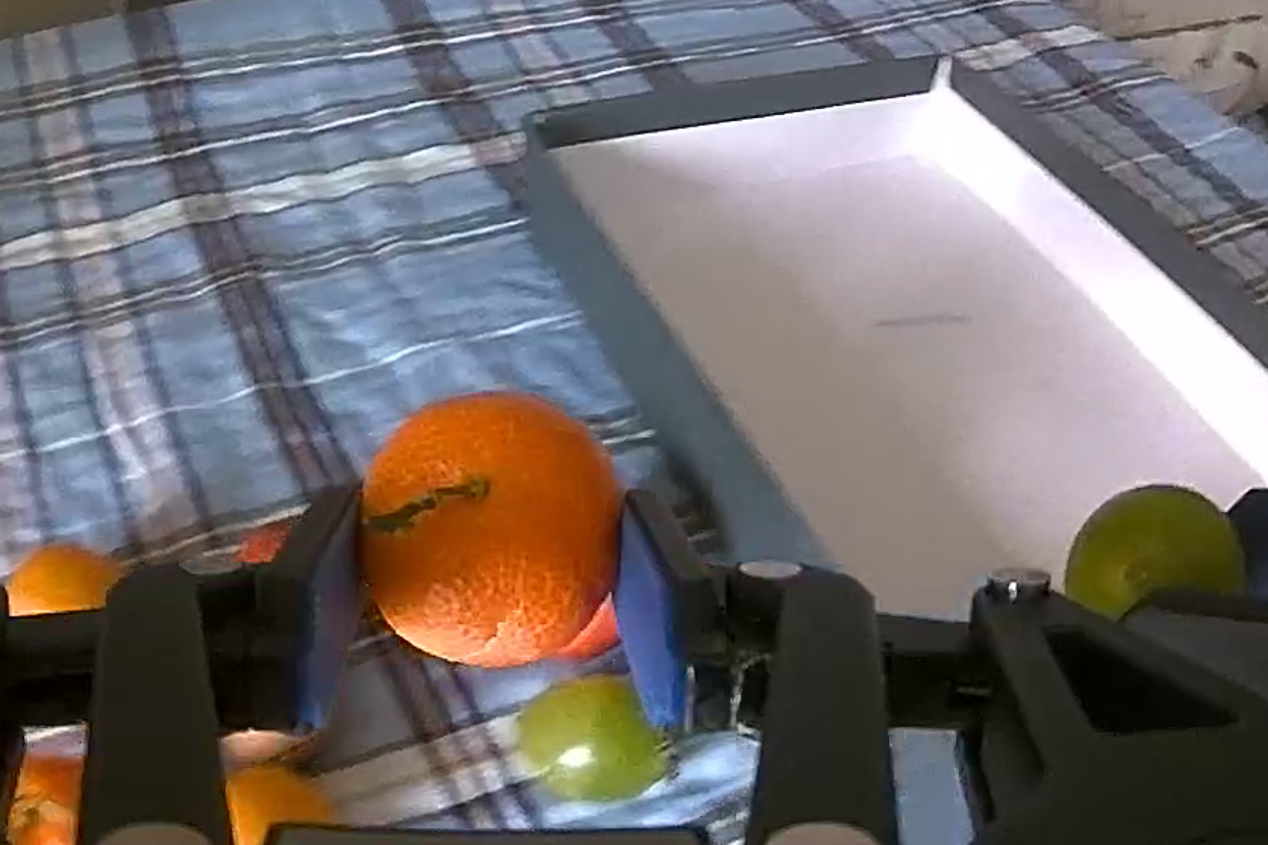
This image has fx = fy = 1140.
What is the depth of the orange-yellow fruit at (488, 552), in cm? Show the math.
Physical size ~ 3.6 cm
Endpoints: (486, 667), (493, 393)
Size in the image = sqrt((493 - 486)**2 + (667 - 393)**2) = 274 px
Distance from the camera = focal length * physical size / size in the image = 1140 * 3.6 / 274 = 15.0 cm
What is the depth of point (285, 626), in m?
0.103
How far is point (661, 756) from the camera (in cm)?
21.2
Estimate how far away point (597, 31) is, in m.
0.476
